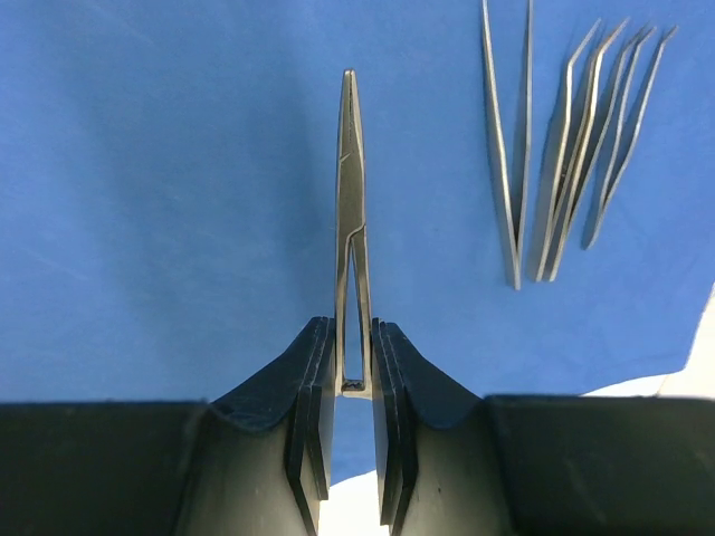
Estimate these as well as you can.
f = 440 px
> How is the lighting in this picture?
Bright, with soft shadows
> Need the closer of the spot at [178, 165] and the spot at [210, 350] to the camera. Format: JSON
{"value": "spot at [178, 165]"}
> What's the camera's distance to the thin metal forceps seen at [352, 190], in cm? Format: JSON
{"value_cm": 10.7}
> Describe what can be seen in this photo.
A dark gripper reaches in from the bottom edge, with a slender metal tool between its fingers. More thin metal instruments lie close together at the upper right. Everything is set against a blue surface, with a pale area showing beyond its edge.
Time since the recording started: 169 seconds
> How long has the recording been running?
It has been running for 169 seconds.
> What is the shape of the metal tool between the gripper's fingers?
Long and narrow, tapering towards the tip
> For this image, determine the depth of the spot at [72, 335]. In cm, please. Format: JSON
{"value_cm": 16.0}
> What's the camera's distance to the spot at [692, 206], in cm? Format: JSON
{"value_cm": 23.3}
